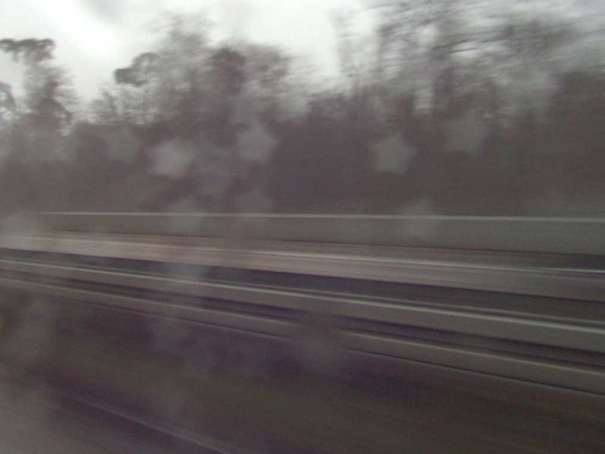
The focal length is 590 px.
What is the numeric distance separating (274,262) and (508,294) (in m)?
1.57

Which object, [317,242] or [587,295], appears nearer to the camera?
[587,295]

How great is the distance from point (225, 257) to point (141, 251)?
2.72 ft

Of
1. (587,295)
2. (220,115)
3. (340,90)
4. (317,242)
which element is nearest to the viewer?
(587,295)

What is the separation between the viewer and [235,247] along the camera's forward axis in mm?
4539

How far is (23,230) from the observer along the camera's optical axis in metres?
6.38

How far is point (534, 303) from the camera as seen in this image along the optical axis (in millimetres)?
3677

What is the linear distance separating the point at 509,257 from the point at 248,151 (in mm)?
1893

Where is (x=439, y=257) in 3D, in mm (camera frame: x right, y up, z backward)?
(798, -171, -3669)

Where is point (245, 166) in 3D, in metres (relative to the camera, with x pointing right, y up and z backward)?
(-0.44, 0.45, -4.50)

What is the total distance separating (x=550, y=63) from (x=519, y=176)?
31.2m

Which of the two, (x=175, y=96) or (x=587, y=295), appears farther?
(x=175, y=96)

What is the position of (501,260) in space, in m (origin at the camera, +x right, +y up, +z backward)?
(1.10, -0.18, -3.51)

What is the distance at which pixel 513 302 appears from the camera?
3.72m

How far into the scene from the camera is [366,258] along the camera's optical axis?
397cm

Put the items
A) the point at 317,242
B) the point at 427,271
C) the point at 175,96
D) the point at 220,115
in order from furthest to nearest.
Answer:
the point at 220,115 → the point at 175,96 → the point at 317,242 → the point at 427,271

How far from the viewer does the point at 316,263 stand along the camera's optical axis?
4.30 metres

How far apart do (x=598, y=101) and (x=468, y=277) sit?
29.6 metres

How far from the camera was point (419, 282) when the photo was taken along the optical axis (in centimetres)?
432

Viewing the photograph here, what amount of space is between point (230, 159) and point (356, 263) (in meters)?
1.28

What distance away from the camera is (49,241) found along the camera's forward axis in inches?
235

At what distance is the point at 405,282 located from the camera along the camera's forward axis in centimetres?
442
